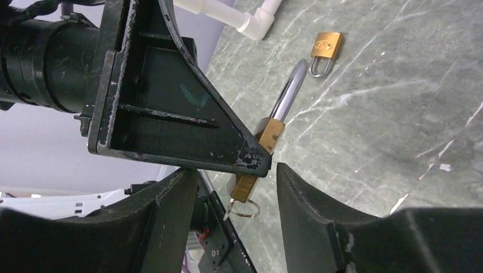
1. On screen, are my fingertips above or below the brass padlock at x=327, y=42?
below
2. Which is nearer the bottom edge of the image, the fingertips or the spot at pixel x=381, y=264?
the spot at pixel x=381, y=264
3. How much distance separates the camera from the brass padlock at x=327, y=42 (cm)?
about 30.6 cm
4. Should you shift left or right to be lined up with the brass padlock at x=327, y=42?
right
